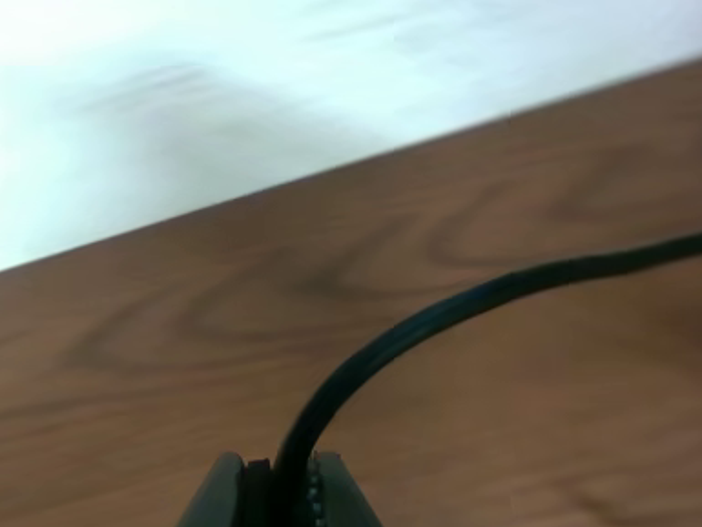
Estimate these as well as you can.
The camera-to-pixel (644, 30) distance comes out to 51 centimetres.
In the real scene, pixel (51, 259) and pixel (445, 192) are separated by 34 centimetres, point to point.
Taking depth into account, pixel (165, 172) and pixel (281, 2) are 16 centimetres apart.
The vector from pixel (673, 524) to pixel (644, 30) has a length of 37 centimetres.
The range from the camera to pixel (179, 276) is 47 centimetres.
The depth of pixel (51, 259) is 49 centimetres.
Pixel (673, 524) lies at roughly 38 centimetres from the camera.
